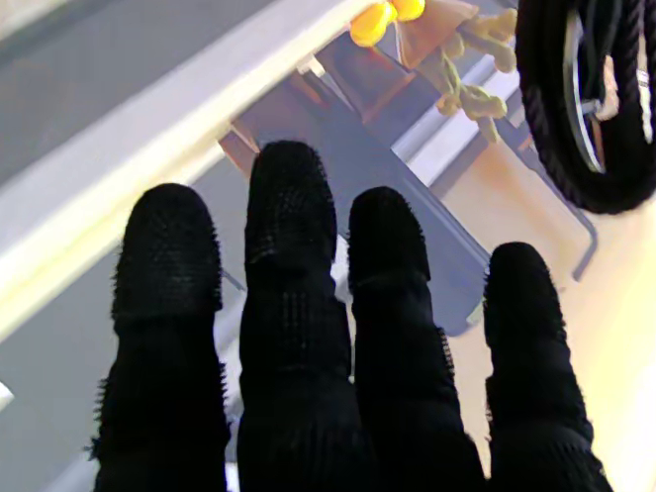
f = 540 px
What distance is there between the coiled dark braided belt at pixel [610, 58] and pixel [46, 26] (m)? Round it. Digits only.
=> 0.40
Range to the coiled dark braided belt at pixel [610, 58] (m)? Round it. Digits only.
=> 0.12
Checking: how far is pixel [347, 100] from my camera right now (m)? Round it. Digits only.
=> 0.46
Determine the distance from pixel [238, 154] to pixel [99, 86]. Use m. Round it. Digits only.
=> 0.11
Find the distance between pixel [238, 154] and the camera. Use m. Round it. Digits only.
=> 0.42
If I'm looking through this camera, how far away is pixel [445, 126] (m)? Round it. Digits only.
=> 0.48
